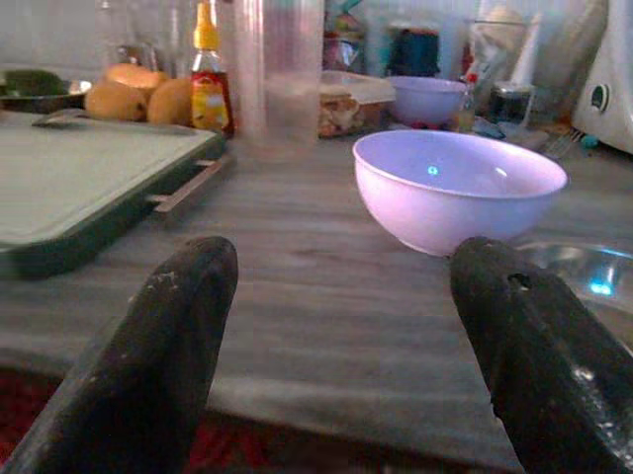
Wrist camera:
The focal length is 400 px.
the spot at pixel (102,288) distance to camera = 0.226 metres
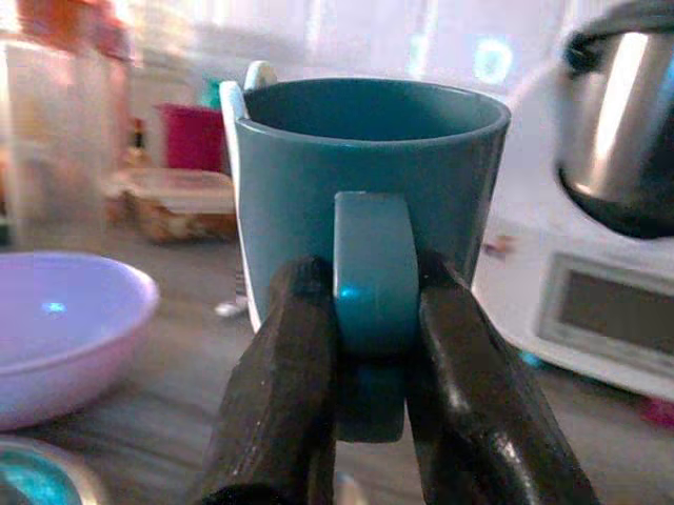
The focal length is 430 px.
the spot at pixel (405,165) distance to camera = 0.092 metres
